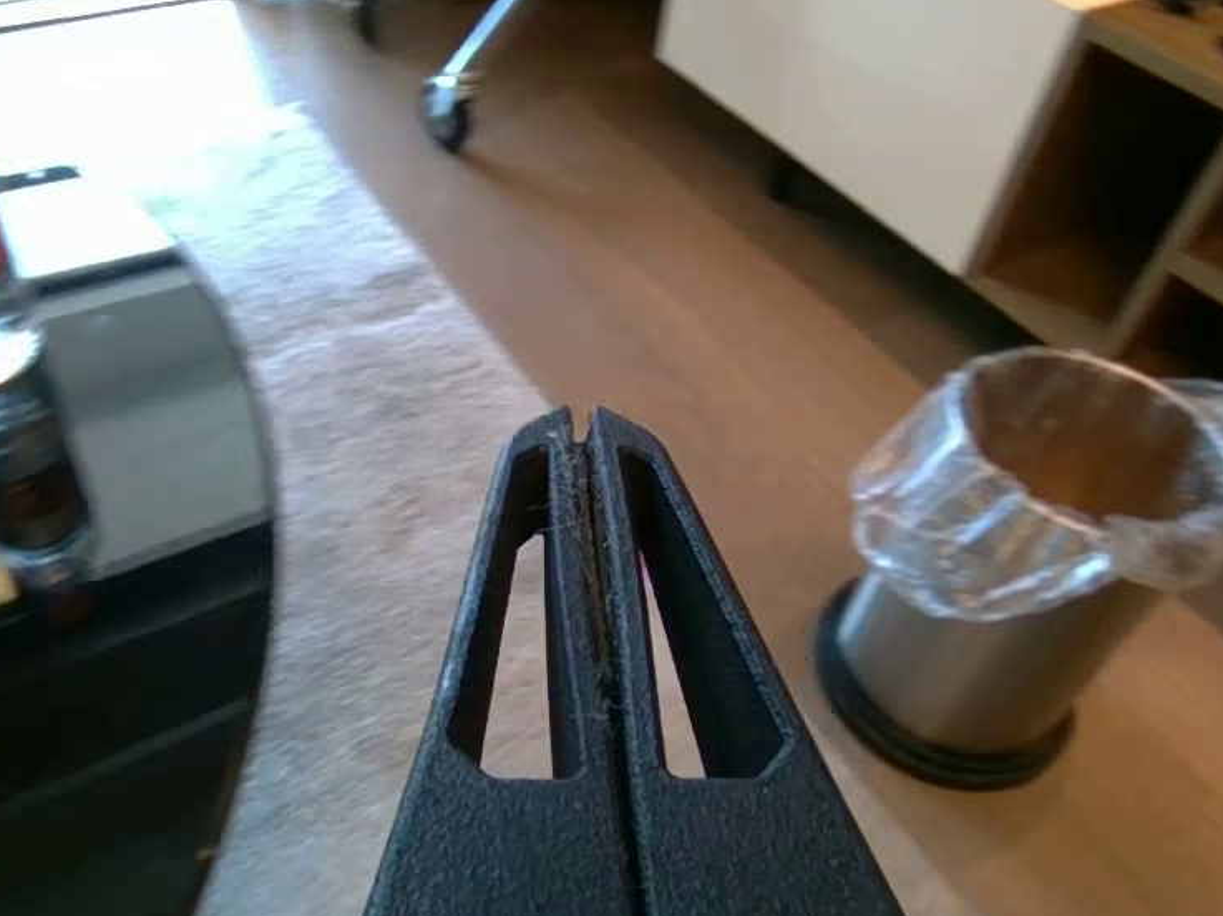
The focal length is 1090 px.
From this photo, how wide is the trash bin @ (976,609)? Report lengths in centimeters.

21

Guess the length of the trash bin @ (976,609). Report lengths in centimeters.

37

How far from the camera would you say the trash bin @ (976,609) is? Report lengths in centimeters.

69

